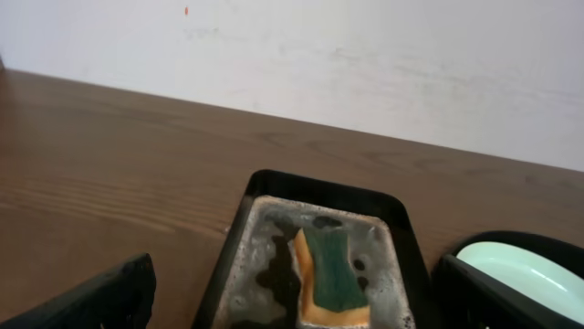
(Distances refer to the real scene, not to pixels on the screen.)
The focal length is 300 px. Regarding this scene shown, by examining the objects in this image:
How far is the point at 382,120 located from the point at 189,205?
0.424 m

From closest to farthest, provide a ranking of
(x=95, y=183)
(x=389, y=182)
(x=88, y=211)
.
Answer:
1. (x=88, y=211)
2. (x=95, y=183)
3. (x=389, y=182)

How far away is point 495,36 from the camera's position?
1.705 ft

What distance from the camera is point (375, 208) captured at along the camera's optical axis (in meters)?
0.371

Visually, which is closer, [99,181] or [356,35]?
[99,181]

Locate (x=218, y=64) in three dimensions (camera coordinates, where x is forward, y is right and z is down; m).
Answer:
(0.556, -0.143, -0.189)

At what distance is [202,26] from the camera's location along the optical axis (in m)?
0.523

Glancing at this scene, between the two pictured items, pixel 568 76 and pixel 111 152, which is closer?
pixel 111 152

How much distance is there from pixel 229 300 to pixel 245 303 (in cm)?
1.3

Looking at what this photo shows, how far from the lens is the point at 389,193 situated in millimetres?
445

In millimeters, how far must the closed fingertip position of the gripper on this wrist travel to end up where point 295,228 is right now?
245

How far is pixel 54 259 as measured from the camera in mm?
256

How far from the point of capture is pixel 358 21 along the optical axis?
1.682ft

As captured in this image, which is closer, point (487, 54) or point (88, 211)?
point (88, 211)

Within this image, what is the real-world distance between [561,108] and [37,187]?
869 mm

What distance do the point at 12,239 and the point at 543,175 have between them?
842mm

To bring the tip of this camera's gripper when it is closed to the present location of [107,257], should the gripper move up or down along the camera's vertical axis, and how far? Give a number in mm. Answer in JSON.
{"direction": "down", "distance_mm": 50}

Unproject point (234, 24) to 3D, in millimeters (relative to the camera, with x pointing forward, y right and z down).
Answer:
(520, -107, -248)

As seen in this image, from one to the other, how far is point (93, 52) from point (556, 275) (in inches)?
30.78

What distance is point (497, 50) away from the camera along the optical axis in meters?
0.532

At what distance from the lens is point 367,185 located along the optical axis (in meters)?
0.451

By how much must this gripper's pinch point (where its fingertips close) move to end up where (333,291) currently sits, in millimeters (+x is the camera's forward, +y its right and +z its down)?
(151, 33, 72)

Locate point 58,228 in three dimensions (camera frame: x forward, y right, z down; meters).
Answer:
(0.284, -0.228, 0.061)

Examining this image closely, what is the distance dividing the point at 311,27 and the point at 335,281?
0.433m

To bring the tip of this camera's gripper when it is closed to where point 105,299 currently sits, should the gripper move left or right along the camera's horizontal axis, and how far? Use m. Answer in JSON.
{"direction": "left", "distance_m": 0.045}

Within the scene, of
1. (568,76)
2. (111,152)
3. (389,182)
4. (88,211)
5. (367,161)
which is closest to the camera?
(88,211)

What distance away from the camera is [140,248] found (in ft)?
0.929
